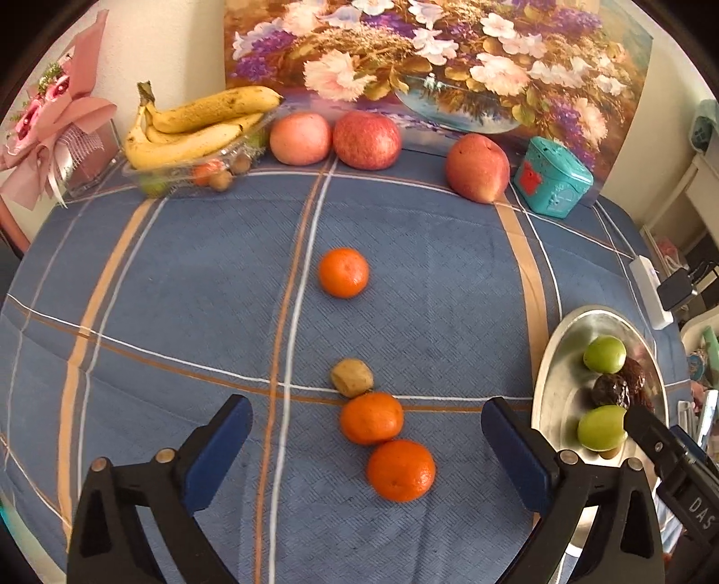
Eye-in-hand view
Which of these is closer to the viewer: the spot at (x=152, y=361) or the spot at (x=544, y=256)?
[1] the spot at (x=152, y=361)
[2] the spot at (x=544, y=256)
[1] the spot at (x=152, y=361)
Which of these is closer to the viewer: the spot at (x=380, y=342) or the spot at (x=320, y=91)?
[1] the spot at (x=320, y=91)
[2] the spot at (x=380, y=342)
[2] the spot at (x=380, y=342)
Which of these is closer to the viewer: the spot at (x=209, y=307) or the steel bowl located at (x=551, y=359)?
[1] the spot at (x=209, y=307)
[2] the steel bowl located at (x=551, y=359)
[2] the steel bowl located at (x=551, y=359)
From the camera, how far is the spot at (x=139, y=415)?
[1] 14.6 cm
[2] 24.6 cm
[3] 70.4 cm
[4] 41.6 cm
[1] 14.6 cm
